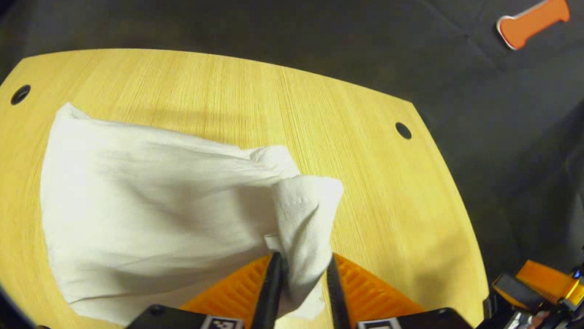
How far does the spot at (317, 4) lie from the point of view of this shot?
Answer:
It's about 30.8 centimeters away.
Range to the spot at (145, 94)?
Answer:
Looks like 36.7 centimeters.
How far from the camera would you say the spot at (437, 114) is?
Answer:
Close to 58.7 centimeters.
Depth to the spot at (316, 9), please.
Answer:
Close to 31.9 centimeters.
